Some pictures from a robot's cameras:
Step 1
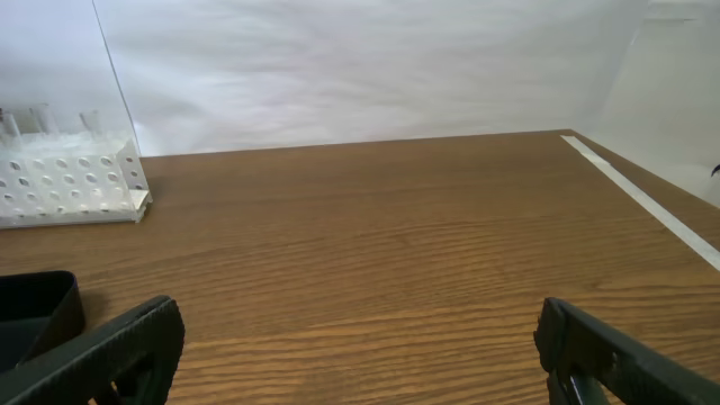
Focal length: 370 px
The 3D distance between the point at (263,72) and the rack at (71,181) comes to 28.8 cm.
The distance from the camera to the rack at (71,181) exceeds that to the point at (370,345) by 10.6 cm.
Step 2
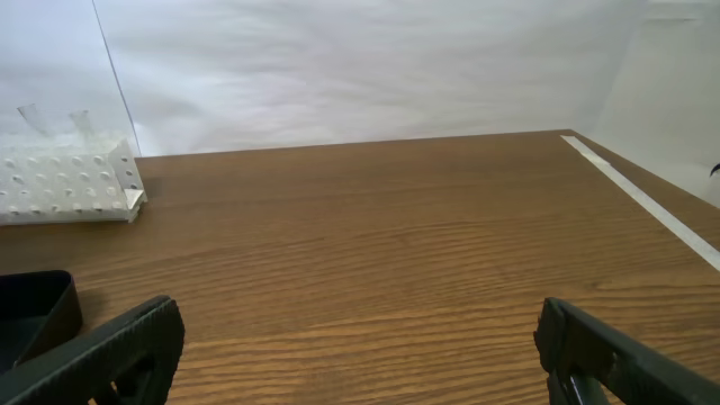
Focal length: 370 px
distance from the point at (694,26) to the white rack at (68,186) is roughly 89.3 cm
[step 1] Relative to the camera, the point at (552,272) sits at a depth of 37.1 cm.
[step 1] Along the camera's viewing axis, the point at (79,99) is 52.0 cm out.
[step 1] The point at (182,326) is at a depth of 9.3 cm.
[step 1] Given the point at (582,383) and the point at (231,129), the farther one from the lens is the point at (231,129).
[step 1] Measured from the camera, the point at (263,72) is 55.0 cm away.
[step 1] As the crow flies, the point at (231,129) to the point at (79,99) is 20.8 cm.
